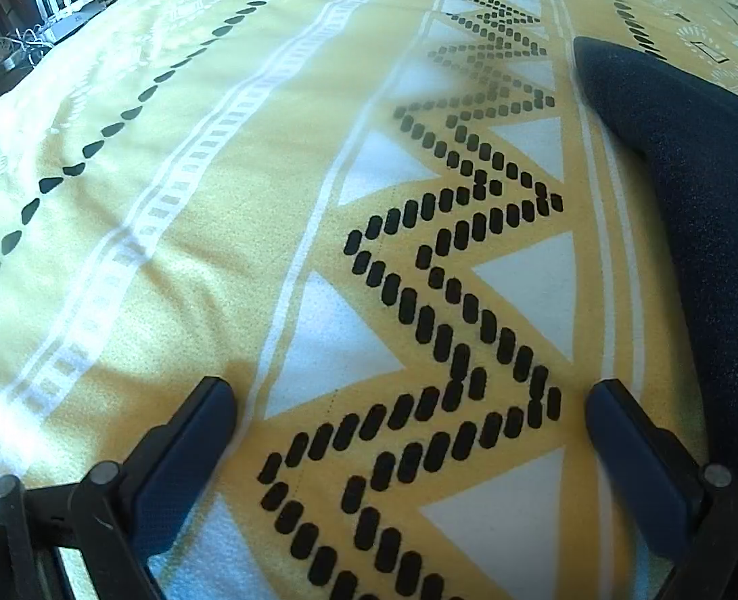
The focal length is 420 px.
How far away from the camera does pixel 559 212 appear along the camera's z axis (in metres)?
0.134

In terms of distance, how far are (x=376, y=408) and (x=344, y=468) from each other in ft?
0.057

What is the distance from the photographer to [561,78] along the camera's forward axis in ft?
0.623

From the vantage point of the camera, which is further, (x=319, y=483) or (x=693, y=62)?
(x=693, y=62)

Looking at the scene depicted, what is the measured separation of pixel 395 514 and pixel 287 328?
2.26 inches

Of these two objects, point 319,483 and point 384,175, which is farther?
point 384,175

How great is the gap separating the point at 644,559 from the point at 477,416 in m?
0.060

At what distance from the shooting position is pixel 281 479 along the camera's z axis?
0.093m

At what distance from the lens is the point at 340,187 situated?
0.480ft

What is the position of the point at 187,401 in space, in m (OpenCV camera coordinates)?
(-0.044, 0.025, 0.092)

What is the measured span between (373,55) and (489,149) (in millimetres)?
106

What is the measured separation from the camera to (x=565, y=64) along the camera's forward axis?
0.200 m

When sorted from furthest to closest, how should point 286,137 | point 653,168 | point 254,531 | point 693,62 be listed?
1. point 693,62
2. point 286,137
3. point 653,168
4. point 254,531

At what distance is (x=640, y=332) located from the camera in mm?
107

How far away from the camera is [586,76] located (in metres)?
0.175

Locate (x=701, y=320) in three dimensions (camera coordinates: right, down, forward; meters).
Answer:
(0.096, 0.008, 0.093)

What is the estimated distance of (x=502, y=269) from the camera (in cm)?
12.2

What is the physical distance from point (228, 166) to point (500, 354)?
0.128 m

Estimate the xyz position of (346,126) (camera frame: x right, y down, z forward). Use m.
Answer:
(-0.011, -0.075, 0.169)

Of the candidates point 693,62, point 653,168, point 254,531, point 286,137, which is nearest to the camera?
point 254,531

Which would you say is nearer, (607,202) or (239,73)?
(607,202)

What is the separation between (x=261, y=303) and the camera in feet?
0.393

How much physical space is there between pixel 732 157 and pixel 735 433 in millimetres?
110
